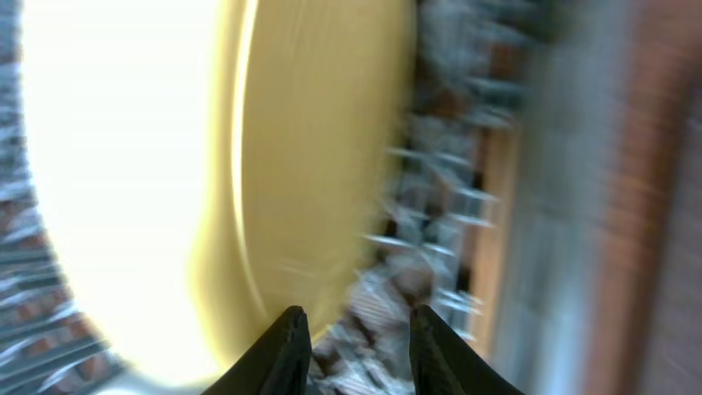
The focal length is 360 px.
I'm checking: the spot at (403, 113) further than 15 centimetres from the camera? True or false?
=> True.
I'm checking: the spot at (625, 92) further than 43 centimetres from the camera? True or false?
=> False.
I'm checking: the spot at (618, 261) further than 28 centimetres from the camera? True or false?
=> False.
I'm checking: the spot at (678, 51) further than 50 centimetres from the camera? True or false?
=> False.
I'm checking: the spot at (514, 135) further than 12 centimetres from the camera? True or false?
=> True.
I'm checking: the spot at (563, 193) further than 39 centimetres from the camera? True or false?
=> False.
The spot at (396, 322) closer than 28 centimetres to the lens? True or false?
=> True.
